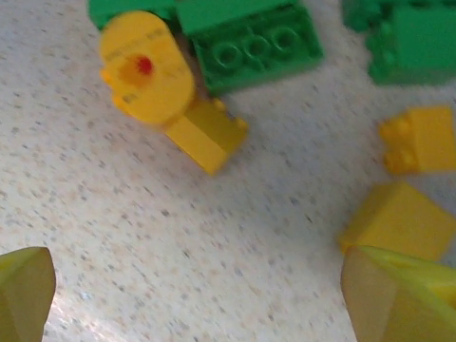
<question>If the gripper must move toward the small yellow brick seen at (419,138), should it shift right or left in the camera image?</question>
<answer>right</answer>
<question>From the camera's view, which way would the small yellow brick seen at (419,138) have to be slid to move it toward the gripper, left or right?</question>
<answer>left</answer>
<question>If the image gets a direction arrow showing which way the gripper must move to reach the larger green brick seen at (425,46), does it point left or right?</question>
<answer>right</answer>
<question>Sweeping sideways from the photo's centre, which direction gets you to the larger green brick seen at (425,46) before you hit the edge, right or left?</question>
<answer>right</answer>
